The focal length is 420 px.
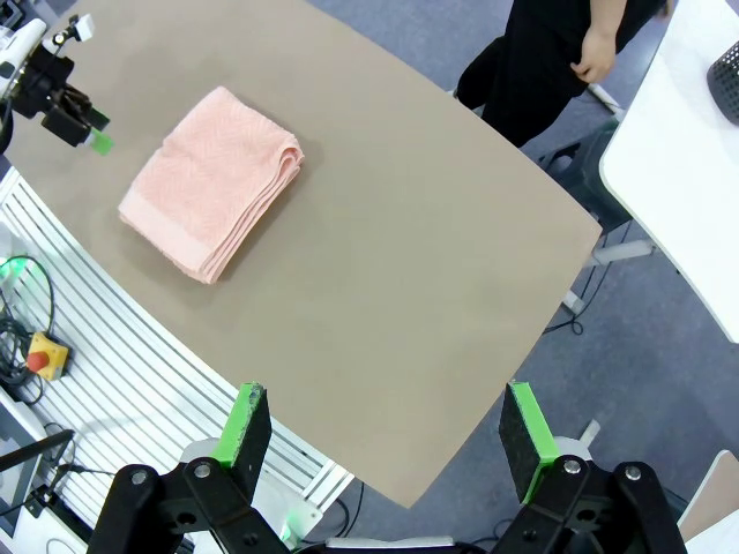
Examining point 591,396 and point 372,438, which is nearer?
point 372,438

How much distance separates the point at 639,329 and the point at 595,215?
0.71 metres

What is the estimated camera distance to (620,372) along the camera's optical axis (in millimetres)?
1627

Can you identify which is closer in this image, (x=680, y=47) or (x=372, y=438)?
(x=372, y=438)

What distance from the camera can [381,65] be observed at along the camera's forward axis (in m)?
0.67

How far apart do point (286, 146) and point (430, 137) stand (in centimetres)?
24.7

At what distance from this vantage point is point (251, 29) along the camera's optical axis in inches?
25.48

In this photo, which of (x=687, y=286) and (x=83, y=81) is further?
(x=687, y=286)

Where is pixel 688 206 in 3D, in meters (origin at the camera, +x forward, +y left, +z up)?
(0.726, -0.703, 0.175)

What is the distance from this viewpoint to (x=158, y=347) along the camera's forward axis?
73.4 cm

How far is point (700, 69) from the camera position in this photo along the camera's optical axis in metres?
0.77

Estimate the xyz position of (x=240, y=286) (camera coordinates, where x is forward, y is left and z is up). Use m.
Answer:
(0.616, 0.198, -0.003)

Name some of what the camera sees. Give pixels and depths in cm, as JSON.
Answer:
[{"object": "towel", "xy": [214, 178], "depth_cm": 56.5}]

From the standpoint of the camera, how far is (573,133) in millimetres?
1695

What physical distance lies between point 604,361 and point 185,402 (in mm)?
1648

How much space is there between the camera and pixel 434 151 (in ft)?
2.18

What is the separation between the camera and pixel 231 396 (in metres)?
0.74

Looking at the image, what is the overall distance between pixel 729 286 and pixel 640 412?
115.9cm
